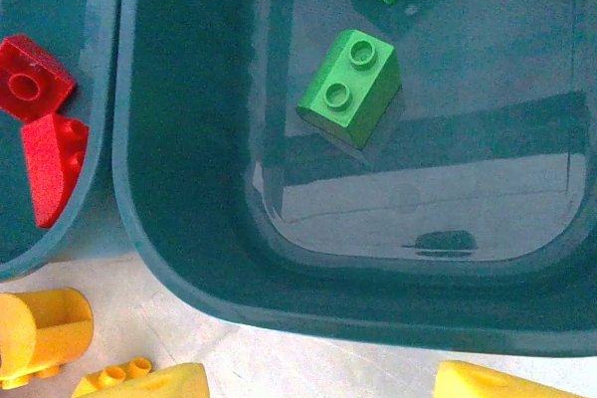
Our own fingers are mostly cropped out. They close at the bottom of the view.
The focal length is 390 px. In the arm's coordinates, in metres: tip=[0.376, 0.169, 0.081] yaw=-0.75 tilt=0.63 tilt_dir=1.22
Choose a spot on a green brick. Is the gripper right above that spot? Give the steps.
Green brick: pixel (354, 85)
Spot straight below the gripper: (365, 340)
Gap right in the image ~ 0.005 m (as if seen from straight overhead; perspective puts the point's pixel left of the landing spot)
Gap up in the image ~ 0.090 m
Image right, in the arm's axes = (cos(yaw), sin(yaw)) = (cos(-0.75), sin(-0.75)) = (0.732, -0.682)
Image up, in the arm's axes = (-sin(yaw), cos(yaw)) = (0.682, 0.732)
Move = gap right * image right + gap up * image up = 0.005 * (0.732, -0.682) + 0.090 * (0.682, 0.732) = (0.065, 0.062) m
New position = tip + move = (0.376, 0.169) + (0.065, 0.062) = (0.441, 0.231) m
Distance to move = sqrt(0.065**2 + 0.062**2) = 0.090 m
Lined up (within 0.02 m)? 0.090 >= 0.02, so no
